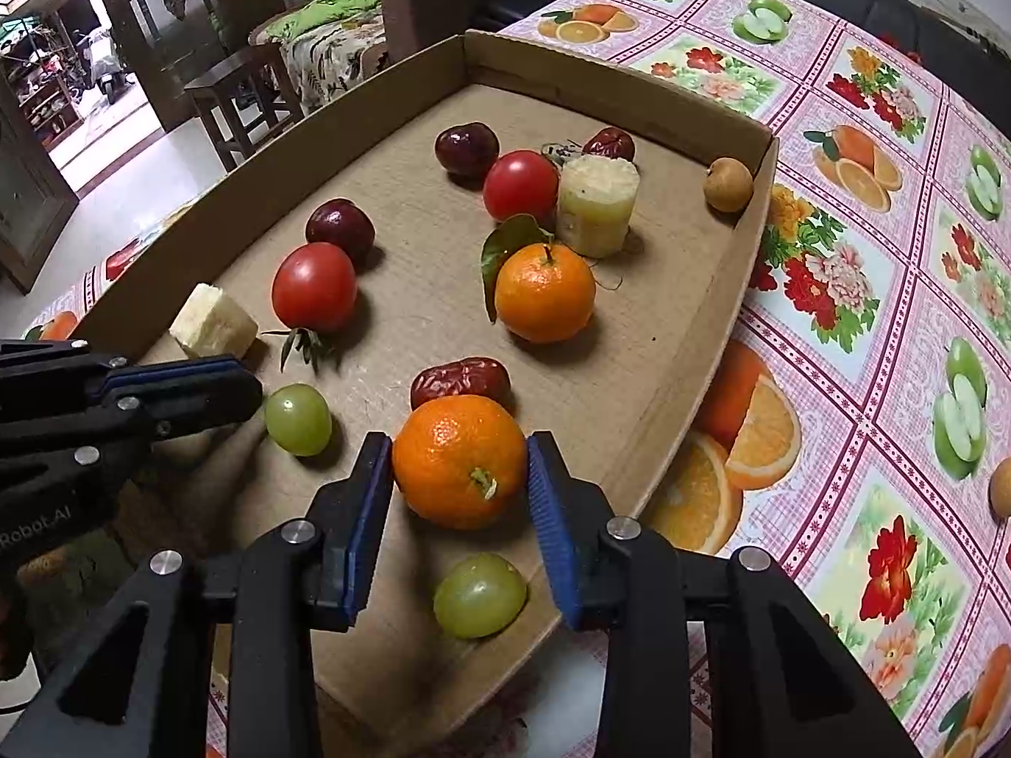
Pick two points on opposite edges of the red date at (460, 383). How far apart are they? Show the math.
Physical size ≈ 3.0 cm
Endpoints: (411, 385), (510, 381)
Size in the image = √((510 − 411)² + (385 − 381)²) = 99 px
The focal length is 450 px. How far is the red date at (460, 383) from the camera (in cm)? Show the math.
Depth = focal length × physical size ÷ size in the image = 450 × 3.0 ÷ 99 = 13.6 cm
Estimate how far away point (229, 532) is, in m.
0.131
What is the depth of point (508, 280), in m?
0.144
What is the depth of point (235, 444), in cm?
14.9
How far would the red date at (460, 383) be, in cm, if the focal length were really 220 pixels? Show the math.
Depth = focal length × physical size ÷ size in the image = 220 × 3.0 ÷ 99 = 6.7 cm
